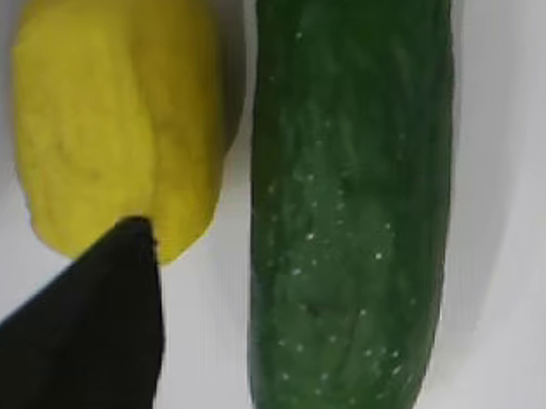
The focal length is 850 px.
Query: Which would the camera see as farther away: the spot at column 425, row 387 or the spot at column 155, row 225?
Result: the spot at column 425, row 387
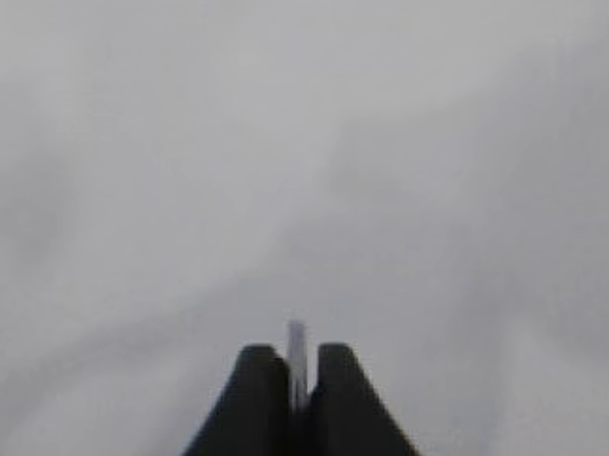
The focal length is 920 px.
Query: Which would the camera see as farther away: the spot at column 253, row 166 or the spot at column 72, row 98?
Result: the spot at column 72, row 98
